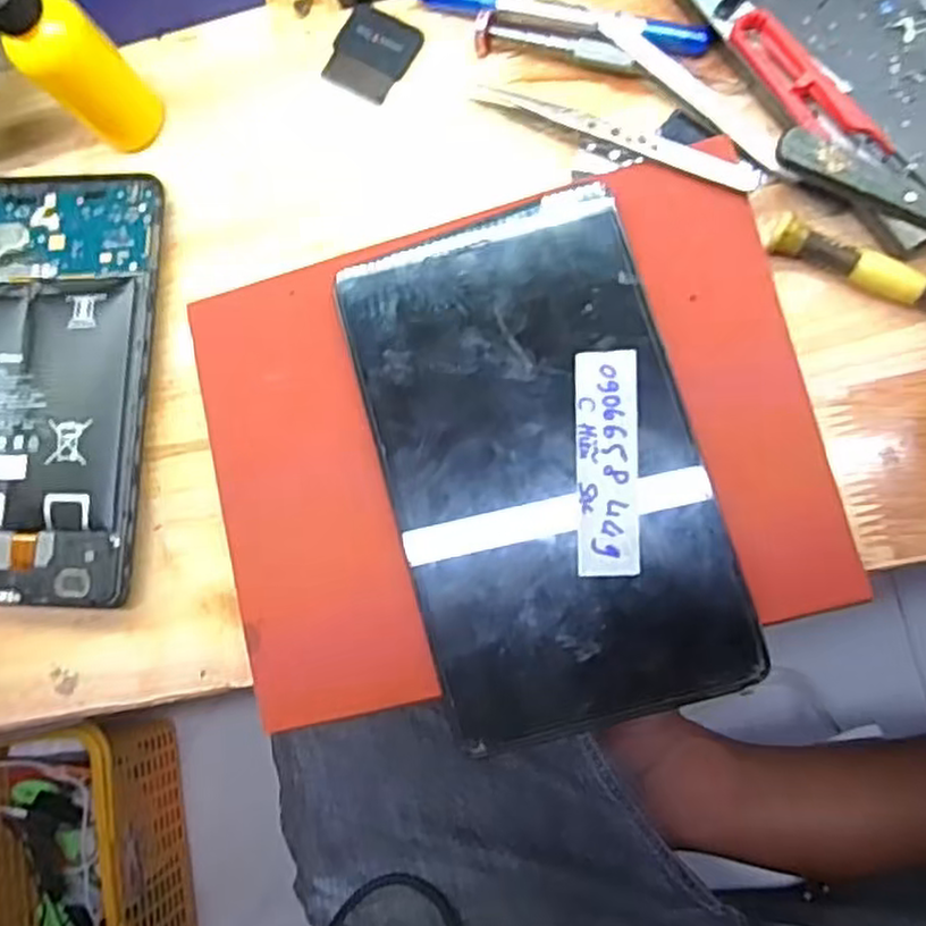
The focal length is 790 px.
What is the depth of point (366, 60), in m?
0.369
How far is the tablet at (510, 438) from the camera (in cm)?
31.7
